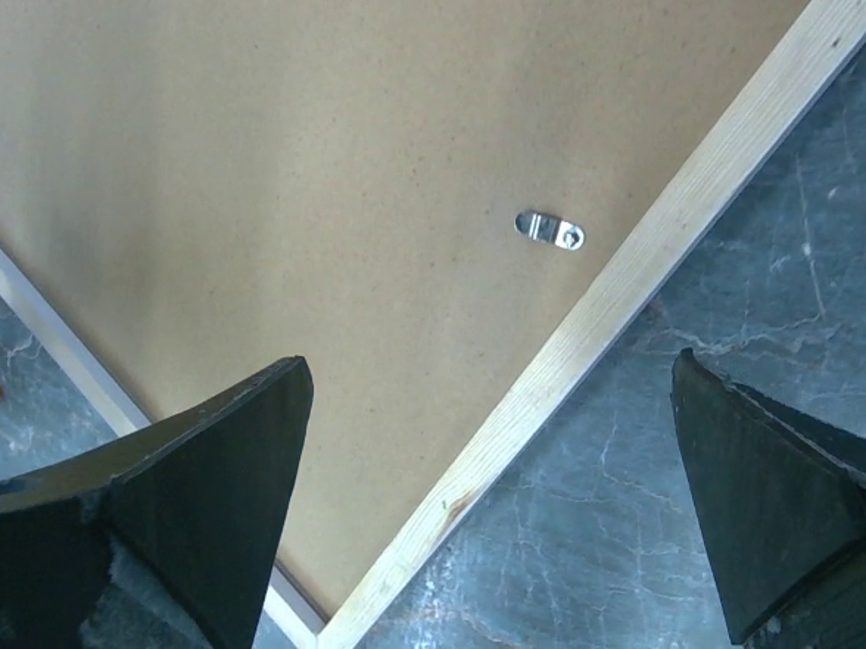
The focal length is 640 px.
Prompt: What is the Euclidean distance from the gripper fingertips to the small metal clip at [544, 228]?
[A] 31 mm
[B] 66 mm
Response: B

